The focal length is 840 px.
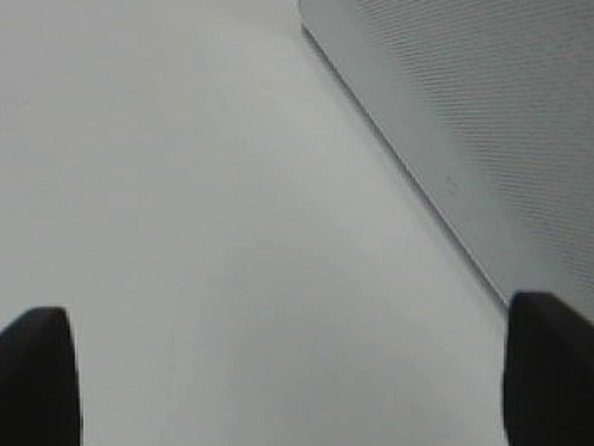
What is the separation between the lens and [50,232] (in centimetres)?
44.5

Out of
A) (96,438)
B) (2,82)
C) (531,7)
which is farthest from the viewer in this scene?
(2,82)

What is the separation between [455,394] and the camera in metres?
0.40

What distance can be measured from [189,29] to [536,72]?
0.926ft

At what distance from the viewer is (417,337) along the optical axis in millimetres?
413

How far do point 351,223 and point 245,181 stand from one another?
6.5 cm

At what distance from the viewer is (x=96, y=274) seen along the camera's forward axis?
43.0 centimetres

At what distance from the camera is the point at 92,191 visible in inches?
18.22

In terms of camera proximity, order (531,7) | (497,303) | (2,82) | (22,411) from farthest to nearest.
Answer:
1. (2,82)
2. (497,303)
3. (531,7)
4. (22,411)

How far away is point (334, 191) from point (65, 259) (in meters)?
0.15

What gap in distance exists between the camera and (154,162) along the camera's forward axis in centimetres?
47.7

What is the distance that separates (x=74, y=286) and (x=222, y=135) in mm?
126

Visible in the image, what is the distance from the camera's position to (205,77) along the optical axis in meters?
0.52

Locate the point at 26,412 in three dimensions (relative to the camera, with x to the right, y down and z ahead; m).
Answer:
(-0.032, 0.022, 0.102)

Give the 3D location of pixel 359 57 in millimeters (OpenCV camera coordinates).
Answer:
(36, -95, 477)

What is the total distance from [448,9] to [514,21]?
0.160 feet

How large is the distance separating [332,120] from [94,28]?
174 millimetres

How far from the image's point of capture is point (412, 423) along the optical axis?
0.39 meters

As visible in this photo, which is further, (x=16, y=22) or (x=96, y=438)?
(x=16, y=22)

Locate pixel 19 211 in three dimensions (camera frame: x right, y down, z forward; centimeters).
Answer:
(-14.9, -0.6, 45.3)

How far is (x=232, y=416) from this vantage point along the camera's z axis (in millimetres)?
387

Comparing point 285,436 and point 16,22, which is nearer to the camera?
point 285,436
